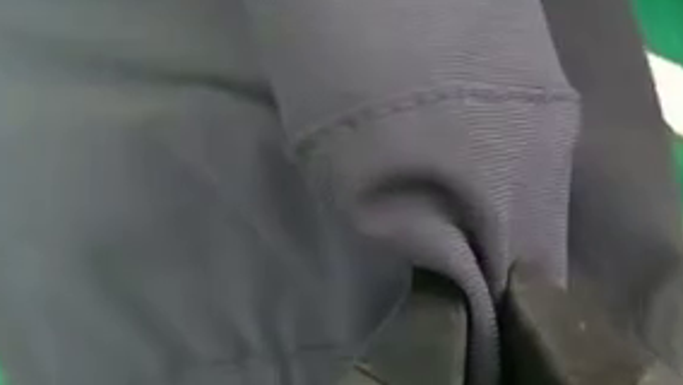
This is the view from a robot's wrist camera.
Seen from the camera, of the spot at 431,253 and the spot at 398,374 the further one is the spot at 431,253.
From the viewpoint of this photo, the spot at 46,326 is twenty-four centimetres away.
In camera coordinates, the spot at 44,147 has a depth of twenty-five centimetres.
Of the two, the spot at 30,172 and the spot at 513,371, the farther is the spot at 30,172.
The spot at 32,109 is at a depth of twenty-five centimetres.
